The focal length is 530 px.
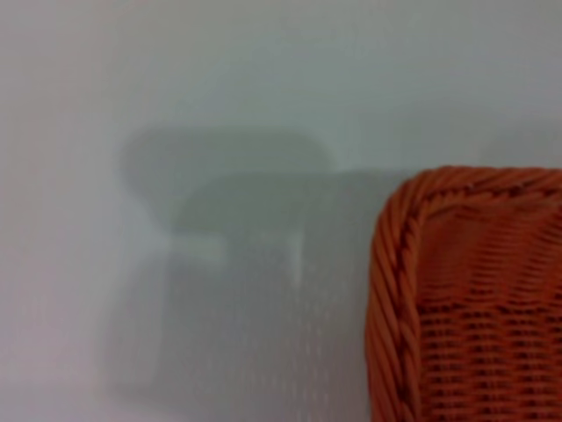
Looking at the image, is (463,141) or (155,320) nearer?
(155,320)

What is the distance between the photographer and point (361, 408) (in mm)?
238

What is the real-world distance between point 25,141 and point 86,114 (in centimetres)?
3.0

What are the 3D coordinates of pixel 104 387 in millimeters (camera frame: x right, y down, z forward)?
(-70, 72, 222)

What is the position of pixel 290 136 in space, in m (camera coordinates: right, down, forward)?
(0.008, -0.039, 0.271)

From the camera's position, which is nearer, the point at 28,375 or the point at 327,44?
the point at 28,375

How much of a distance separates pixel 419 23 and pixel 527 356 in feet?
0.613

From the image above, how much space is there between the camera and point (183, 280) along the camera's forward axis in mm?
241

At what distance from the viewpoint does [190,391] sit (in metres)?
0.227

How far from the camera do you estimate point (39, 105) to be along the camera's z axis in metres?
0.253

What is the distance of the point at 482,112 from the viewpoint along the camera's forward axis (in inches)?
11.66

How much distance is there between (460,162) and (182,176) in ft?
0.478

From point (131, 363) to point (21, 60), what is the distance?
0.152m

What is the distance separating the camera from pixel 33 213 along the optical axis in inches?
9.36

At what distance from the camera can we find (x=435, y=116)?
0.290m

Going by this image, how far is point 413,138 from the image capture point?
11.16 inches

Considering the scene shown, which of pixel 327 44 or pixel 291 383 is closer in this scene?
pixel 291 383

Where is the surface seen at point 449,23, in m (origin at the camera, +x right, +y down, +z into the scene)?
(0.100, -0.109, 0.311)

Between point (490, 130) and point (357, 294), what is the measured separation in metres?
0.121

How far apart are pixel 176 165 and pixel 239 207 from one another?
0.118 ft

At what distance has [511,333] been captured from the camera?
0.257 m
